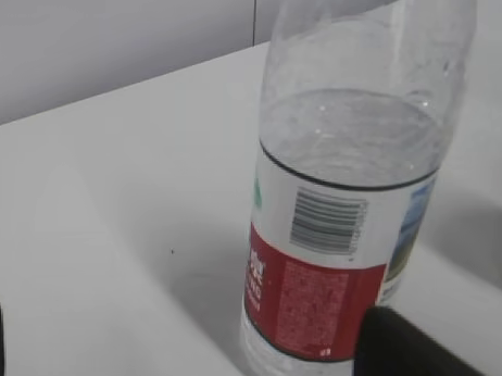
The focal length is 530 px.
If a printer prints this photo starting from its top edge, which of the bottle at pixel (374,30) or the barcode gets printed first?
the bottle
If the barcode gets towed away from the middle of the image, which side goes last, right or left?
left
